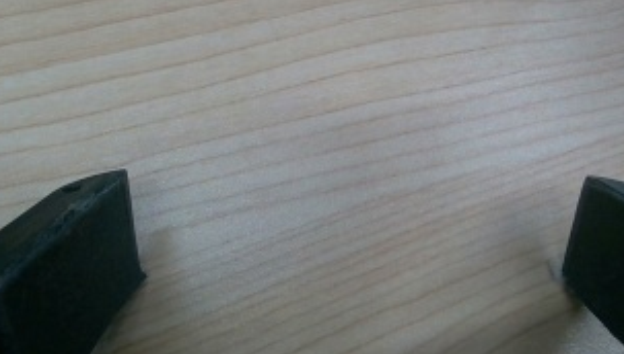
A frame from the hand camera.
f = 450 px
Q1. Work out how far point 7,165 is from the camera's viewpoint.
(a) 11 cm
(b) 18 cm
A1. (a) 11 cm

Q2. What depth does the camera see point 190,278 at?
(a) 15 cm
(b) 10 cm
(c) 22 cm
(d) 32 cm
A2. (b) 10 cm

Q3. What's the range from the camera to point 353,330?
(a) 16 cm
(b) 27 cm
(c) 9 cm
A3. (c) 9 cm

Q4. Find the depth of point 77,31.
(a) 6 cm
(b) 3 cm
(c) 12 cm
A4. (c) 12 cm

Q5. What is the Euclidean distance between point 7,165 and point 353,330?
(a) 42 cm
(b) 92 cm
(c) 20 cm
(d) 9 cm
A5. (d) 9 cm

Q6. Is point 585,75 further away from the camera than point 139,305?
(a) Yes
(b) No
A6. (a) Yes

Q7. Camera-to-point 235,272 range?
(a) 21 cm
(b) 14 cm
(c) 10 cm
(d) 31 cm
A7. (c) 10 cm

